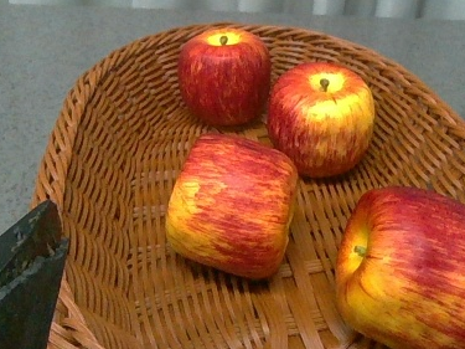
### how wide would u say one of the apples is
5.7 cm

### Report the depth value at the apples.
22.3 cm

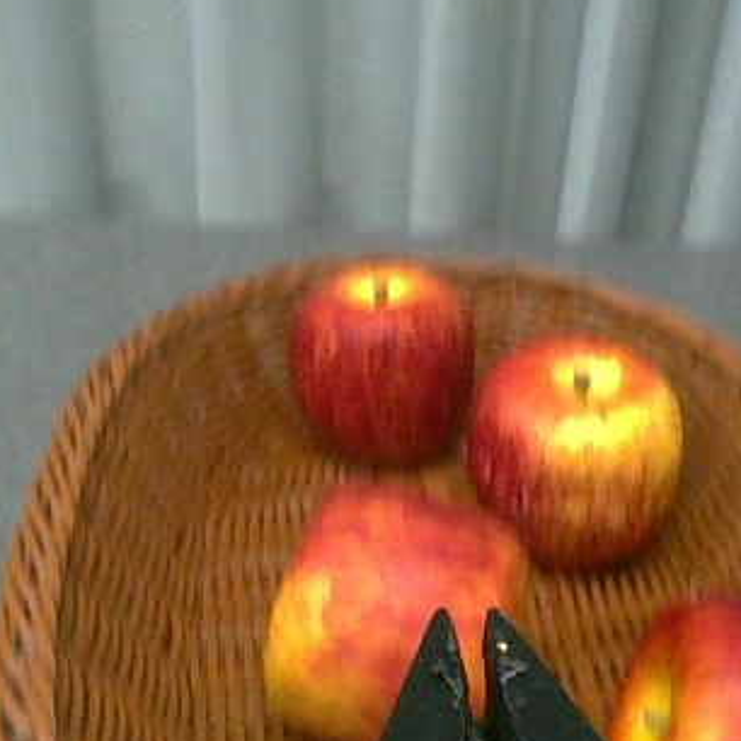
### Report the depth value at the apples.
29.0 cm

